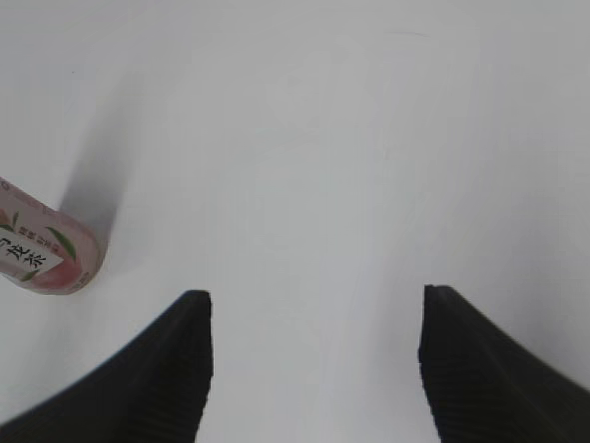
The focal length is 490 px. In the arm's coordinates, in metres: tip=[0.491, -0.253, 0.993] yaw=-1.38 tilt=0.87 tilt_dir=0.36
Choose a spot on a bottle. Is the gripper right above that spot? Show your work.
Bottle: at (50, 254)
Going straight down, the gripper lands at: (377, 397)
Error right in the image ≈ -0.217 m
Error up in the image ≈ 0.097 m
Image right, in the arm's axes = (cos(yaw), sin(yaw)) = (cos(-1.38), sin(-1.38)) = (0.190, -0.982)
Image up, in the arm's axes = (-sin(yaw), cos(yaw)) = (0.982, 0.190)
Move = error right × image right + error up × image up = -0.217 × (0.190, -0.982) + 0.097 × (0.982, 0.190) = (0.054, 0.232) m
Target = tip + move = (0.491, -0.253) + (0.054, 0.232) = (0.545, -0.021) m
Distance to move = √(0.054² + 0.232²) = 0.238 m
Lined up (within 0.02 m)? 0.238 ≥ 0.02, so no
